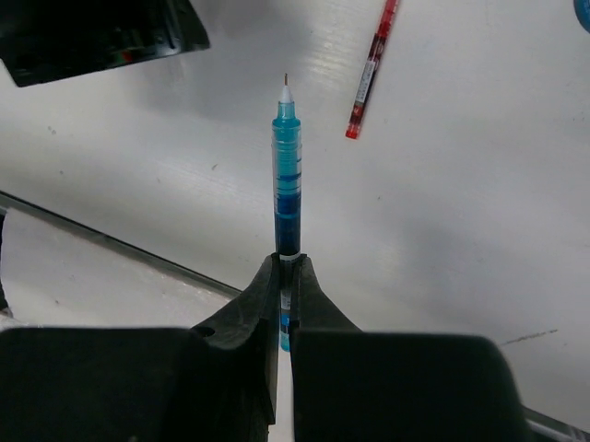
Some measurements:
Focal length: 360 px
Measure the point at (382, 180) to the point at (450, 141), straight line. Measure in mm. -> roughly 60 millimetres
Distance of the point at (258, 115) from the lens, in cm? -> Estimated at 29.9 centimetres.
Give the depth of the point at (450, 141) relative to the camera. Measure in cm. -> It's 27.9 centimetres away.
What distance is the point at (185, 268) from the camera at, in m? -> I'd estimate 0.362 metres.
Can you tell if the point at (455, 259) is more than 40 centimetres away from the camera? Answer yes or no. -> No.
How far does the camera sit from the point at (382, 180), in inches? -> 11.7 inches from the camera.
